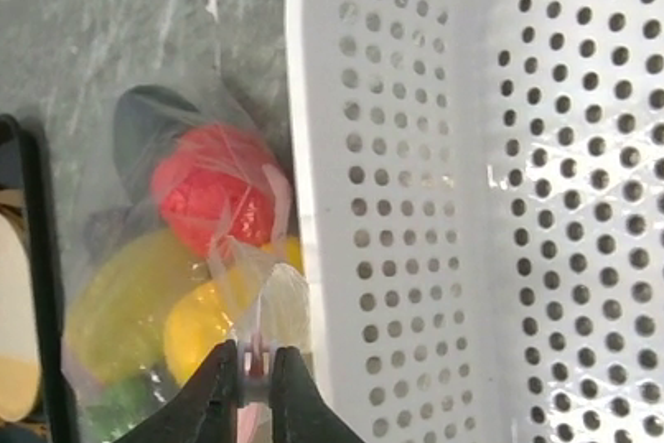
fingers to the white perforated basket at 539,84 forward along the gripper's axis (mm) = 136
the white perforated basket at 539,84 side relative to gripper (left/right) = right
